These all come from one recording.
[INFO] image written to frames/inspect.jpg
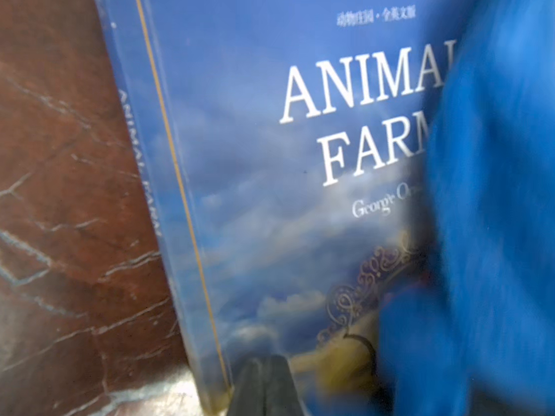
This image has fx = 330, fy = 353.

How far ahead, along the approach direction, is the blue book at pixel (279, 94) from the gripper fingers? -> 0.034m.
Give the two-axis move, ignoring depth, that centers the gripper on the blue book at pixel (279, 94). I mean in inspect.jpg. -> Right: 0.004m, up: 0.066m.
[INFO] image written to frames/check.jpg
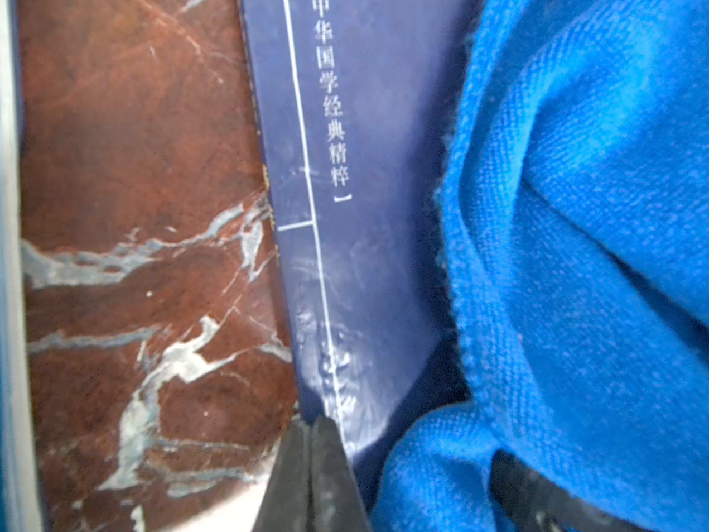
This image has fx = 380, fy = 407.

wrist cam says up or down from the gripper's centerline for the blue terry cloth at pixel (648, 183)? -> Up.
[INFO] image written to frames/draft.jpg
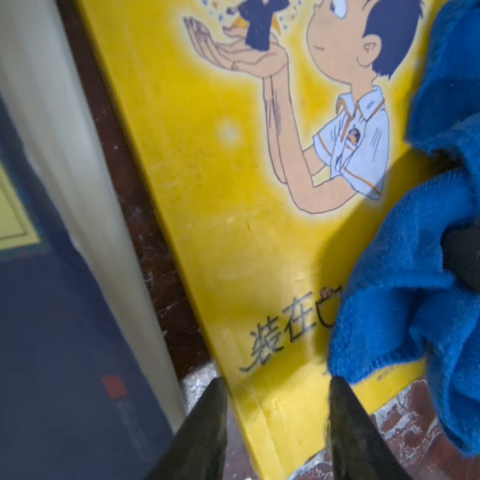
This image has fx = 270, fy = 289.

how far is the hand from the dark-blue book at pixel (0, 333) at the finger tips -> 0.084m.
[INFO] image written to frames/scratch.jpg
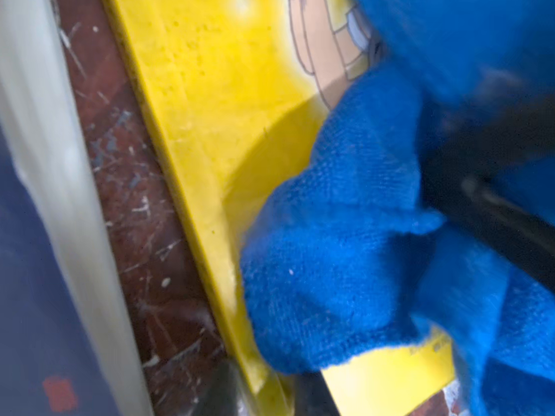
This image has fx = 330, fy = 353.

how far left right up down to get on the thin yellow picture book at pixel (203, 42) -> Left: 0.015m, up: 0.080m.
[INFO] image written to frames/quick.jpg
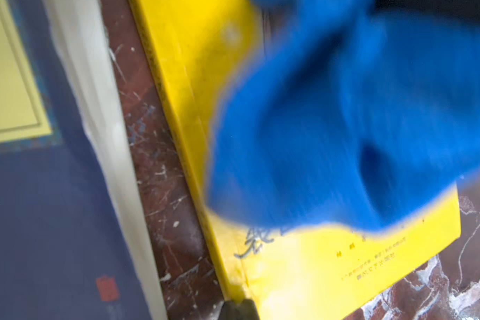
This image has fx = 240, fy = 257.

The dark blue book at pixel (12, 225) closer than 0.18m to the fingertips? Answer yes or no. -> Yes.
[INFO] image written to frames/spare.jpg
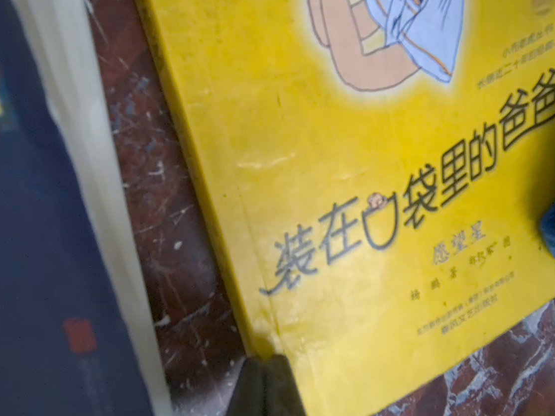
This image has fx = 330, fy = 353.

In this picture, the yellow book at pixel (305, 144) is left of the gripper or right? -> Right.
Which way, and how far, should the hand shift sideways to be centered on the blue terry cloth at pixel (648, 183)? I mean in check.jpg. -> Right: 0.079m.
